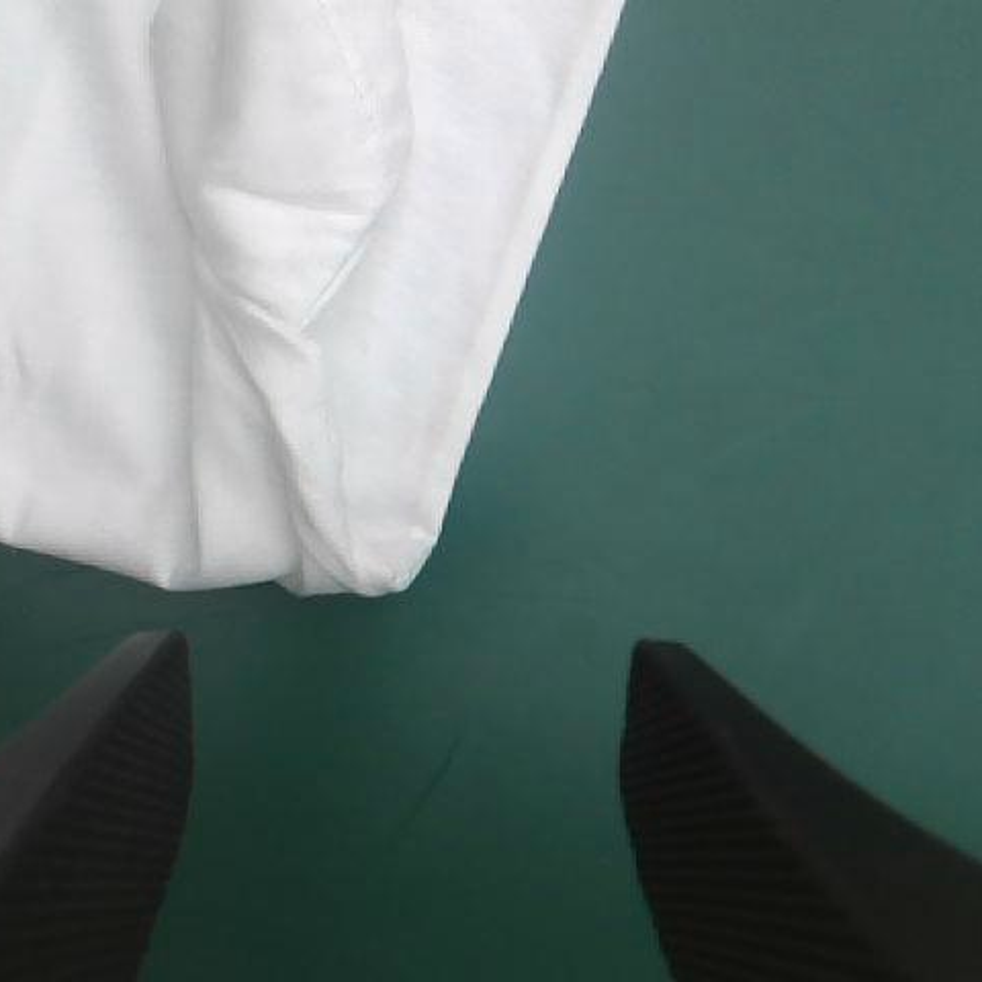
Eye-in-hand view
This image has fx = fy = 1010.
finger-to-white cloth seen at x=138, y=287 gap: 161 millimetres.
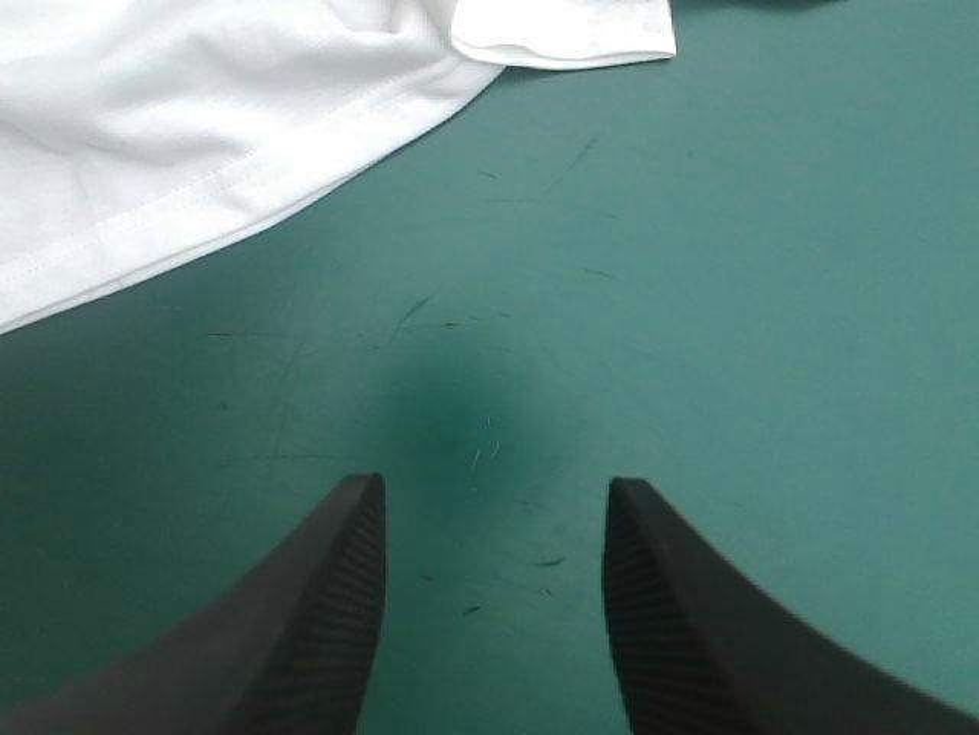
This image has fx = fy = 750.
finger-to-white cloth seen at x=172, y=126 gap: 203 millimetres.
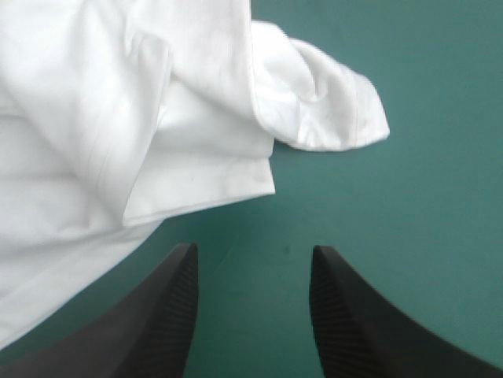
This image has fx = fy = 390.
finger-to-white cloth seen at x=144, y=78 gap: 120 millimetres.
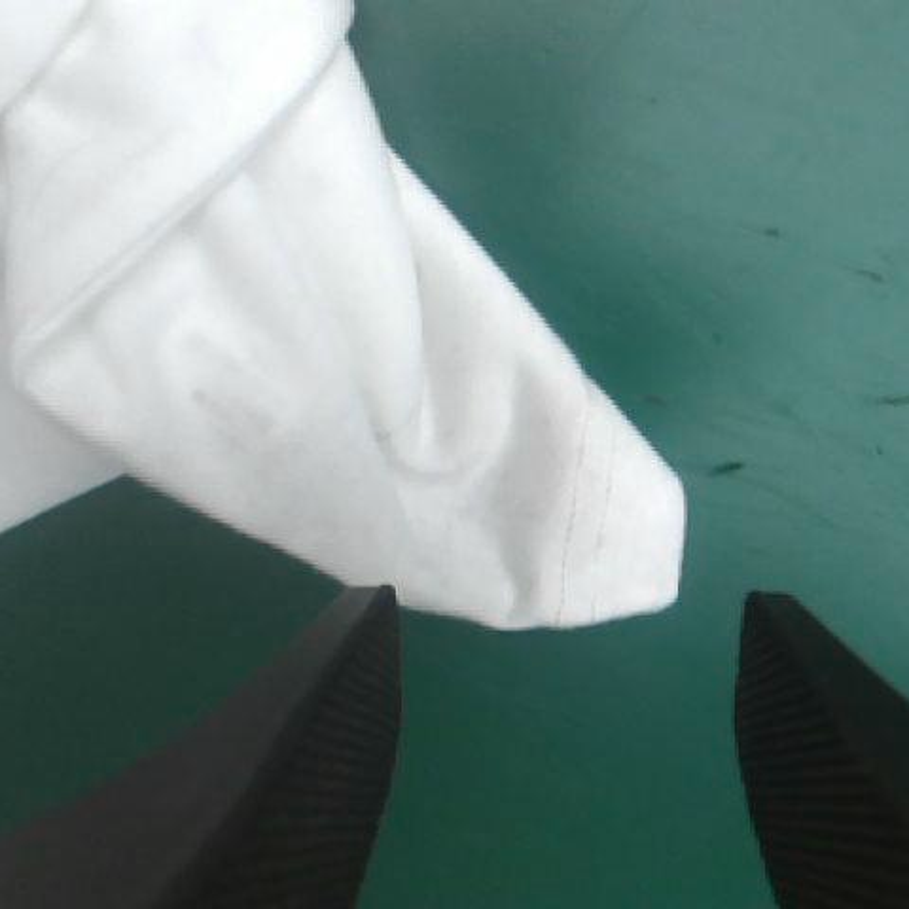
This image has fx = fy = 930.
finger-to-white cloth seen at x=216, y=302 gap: 71 millimetres.
